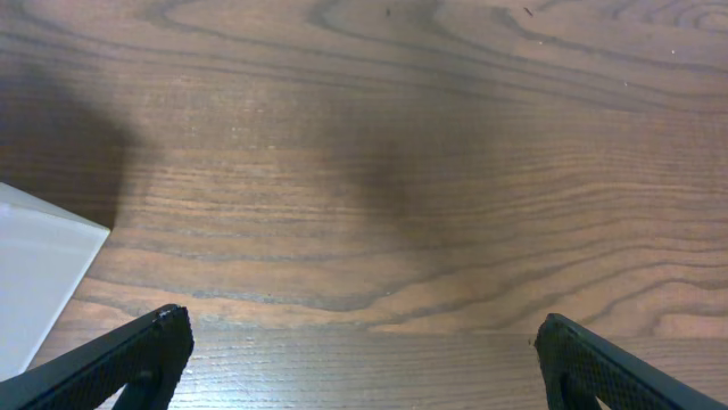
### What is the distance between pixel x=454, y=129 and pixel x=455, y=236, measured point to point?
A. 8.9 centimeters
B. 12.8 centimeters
A

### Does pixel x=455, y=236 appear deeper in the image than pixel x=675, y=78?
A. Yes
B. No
B

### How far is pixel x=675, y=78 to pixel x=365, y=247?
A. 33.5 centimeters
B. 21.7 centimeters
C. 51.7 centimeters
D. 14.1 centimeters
A

